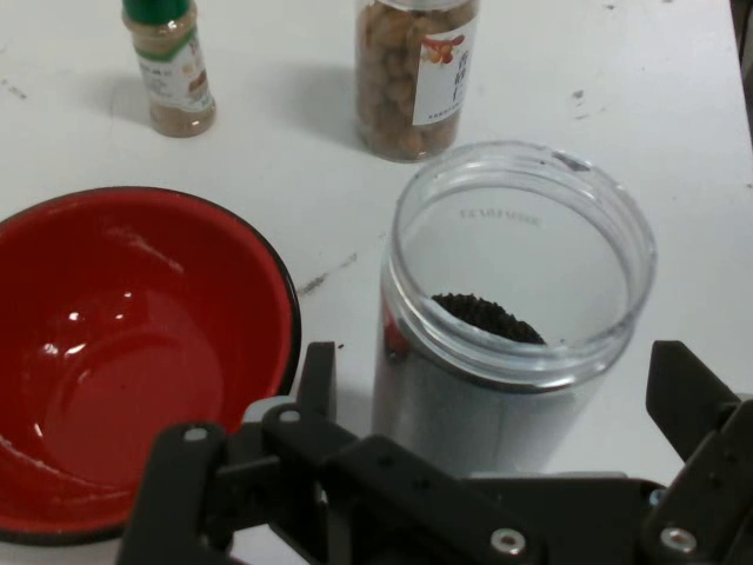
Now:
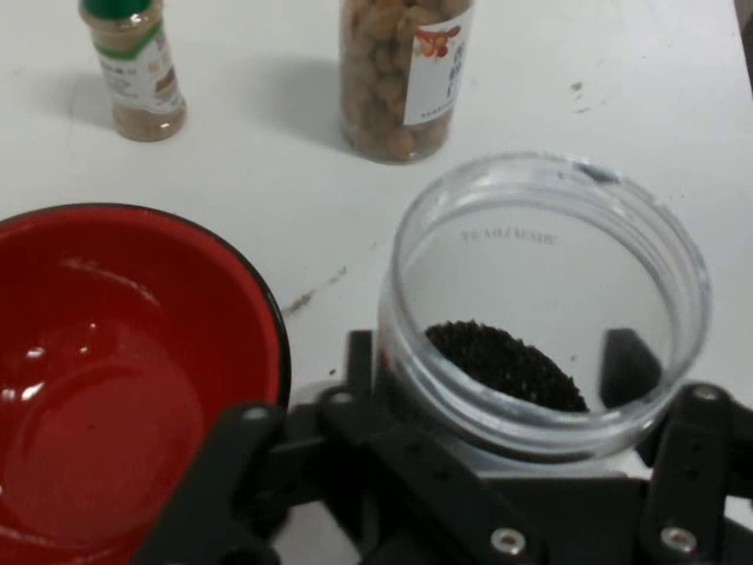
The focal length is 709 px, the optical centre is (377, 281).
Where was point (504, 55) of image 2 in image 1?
[510, 65]
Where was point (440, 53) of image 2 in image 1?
[446, 60]
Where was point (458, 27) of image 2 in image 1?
[462, 36]
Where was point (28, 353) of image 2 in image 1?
[70, 316]
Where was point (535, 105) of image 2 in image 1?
[538, 111]
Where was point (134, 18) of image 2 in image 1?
[171, 24]
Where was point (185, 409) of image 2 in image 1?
[207, 372]
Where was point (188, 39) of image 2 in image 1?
[220, 46]
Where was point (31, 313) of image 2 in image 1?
[74, 282]
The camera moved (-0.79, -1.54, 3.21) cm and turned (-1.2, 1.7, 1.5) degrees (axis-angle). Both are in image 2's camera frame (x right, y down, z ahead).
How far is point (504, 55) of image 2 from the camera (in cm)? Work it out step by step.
Same point in image 1: (510, 65)
Lens distortion: small
Corrected for the turn = (510, 65) rotated by (1.2, -1.7, -1.5) degrees = (483, 47)
Shift in x = 483 − 504 = -21 px
Pixels from centre = 483 − 377 = 106 px
Depth = (focal length × move right − pixels from centre × move ahead) / shift = (709 × (-0.79) − 106 × 3.21) / (-21) = (-560.11 − 340.26) / (-21) = -900.37 / (-21) = 42.9 cm
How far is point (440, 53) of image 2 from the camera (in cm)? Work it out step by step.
Same point in image 1: (446, 60)
Lens distortion: small
Corrected for the turn = (446, 60) rotated by (1.2, -1.7, -1.5) degrees = (419, 43)
Shift in x = 419 − 440 = -21 px
Pixels from centre = 419 − 377 = 42 px
Depth = (focal length × move right − pixels from centre × move ahead) / shift = (709 × (-0.79) − 42 × 3.21) / (-21) = (-560.11 − 134.82) / (-21) = -694.93 / (-21) = 33.1 cm
